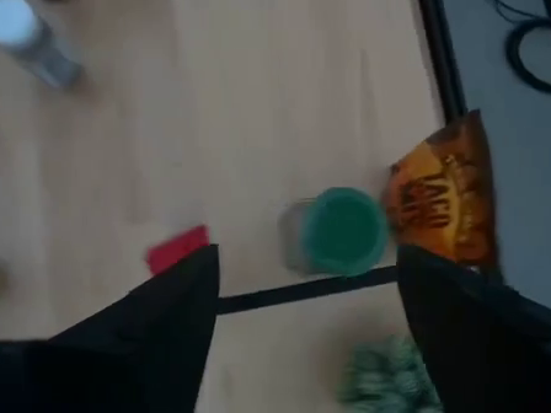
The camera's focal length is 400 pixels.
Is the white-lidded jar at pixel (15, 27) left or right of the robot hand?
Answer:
Left
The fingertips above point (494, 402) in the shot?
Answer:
Yes
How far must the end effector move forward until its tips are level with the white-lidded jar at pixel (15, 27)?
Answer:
273 mm
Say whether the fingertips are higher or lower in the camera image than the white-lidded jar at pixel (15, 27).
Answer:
Lower
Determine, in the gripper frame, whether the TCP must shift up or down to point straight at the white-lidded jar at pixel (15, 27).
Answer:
Up
